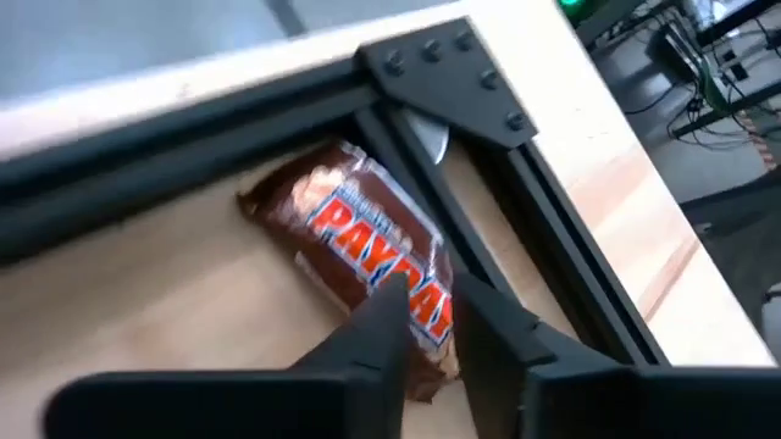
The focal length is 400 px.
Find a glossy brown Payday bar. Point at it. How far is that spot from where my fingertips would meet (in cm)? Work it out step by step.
Where the fingertips would meet: at (436, 286), depth ≈ 10.9 cm
Glossy brown Payday bar: at (332, 206), depth ≈ 12.1 cm
Ahead = object depth − fingertip depth = 12.1 − 10.9 = 1.2 cm
Right of the fingertips ≈ -3.1 cm
Down from the fingertips ≈ -2.2 cm
Distance = √(ahead² + right² + down²) = √(1.2² + (-3.1)² + (-2.2)²) = 4.0 cm
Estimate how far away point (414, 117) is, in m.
0.149
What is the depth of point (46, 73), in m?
0.115
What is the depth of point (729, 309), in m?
0.240
